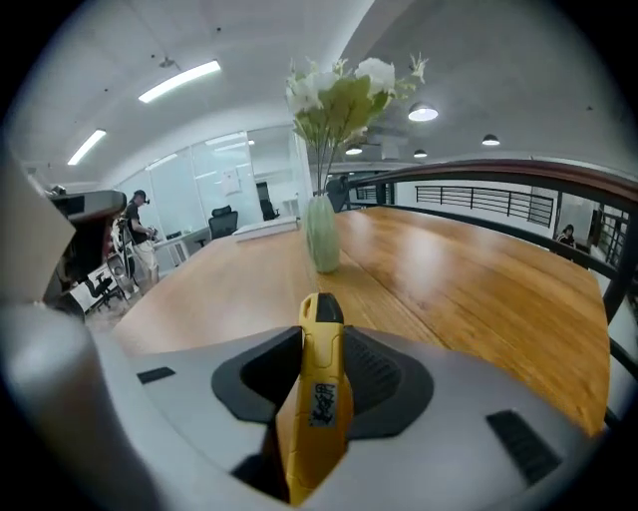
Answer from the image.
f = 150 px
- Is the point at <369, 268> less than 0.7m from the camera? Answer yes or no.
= yes
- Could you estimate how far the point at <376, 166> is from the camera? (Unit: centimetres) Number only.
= 592.7
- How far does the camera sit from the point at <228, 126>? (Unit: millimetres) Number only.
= 2081
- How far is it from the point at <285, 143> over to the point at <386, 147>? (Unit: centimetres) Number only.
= 365.2
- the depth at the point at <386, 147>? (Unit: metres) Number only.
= 4.363
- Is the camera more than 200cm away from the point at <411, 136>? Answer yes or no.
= yes
